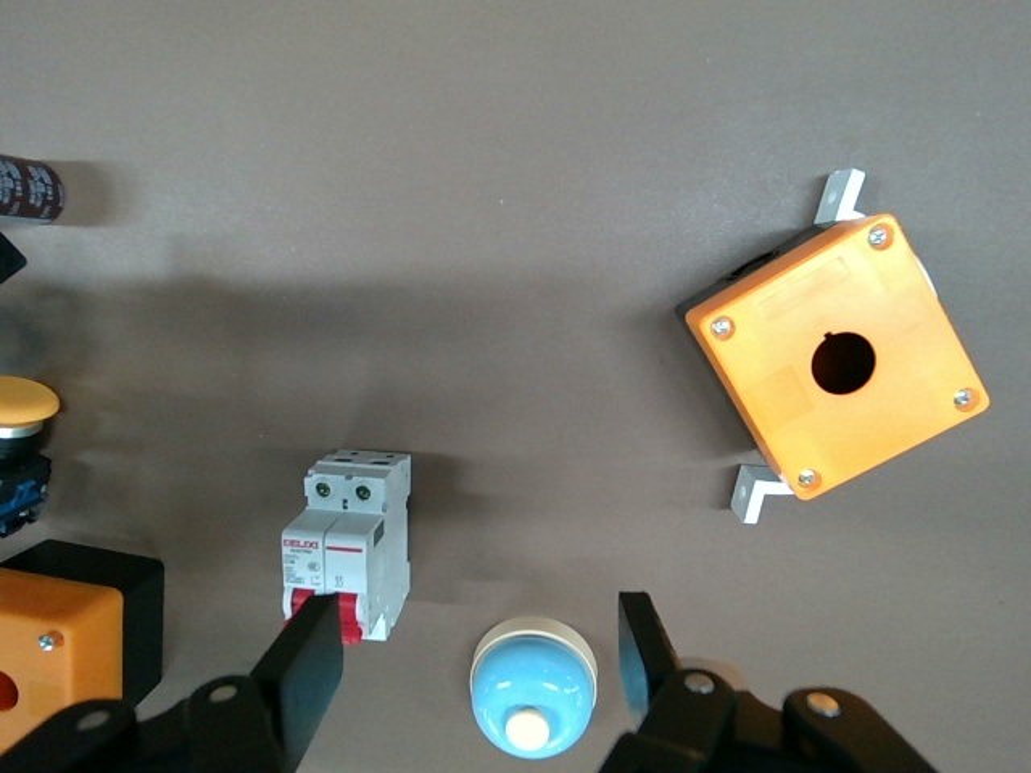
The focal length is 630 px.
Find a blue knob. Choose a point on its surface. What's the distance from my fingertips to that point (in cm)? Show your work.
Where the fingertips would meet: pixel (478, 616), depth ≈ 16.4 cm
Blue knob: pixel (535, 667), depth ≈ 28.8 cm
Forward = object depth − fingertip depth = 28.8 − 16.4 = 12.4 cm
Right of the fingertips ≈ 1.8 cm
Down from the fingertips ≈ 6.9 cm
Distance = √(forward² + right² + down²) = √(12.4² + 1.8² + 6.9²) = 14.3 cm
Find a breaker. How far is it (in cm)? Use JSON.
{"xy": [345, 546], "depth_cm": 24.5}
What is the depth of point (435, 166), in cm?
27.7
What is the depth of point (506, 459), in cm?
30.0
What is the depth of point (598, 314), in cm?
28.2
